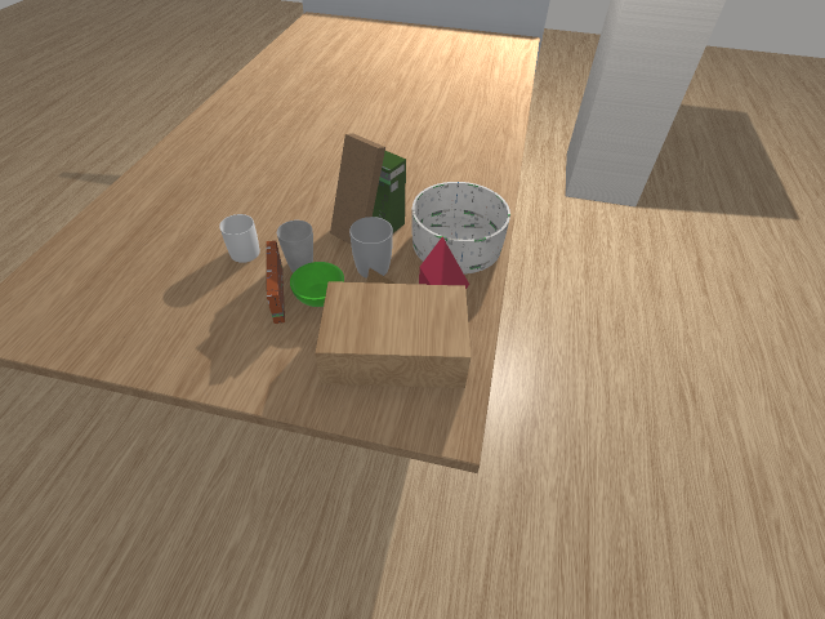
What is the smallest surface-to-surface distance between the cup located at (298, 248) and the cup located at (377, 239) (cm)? 7 centimetres
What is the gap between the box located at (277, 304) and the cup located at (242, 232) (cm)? 5 centimetres
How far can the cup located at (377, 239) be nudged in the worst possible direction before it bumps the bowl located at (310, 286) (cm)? 4 centimetres
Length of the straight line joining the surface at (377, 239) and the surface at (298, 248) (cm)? 16 centimetres
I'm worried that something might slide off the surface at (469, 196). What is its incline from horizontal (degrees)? 89°
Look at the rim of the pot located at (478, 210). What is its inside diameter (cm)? 19 centimetres
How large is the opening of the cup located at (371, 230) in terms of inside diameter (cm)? 8 centimetres
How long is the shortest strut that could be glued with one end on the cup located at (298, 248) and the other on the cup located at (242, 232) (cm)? 6 centimetres
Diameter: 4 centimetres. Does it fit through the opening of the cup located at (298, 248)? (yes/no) yes
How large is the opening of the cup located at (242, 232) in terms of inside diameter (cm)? 6 centimetres
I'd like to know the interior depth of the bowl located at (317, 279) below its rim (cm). 4 centimetres
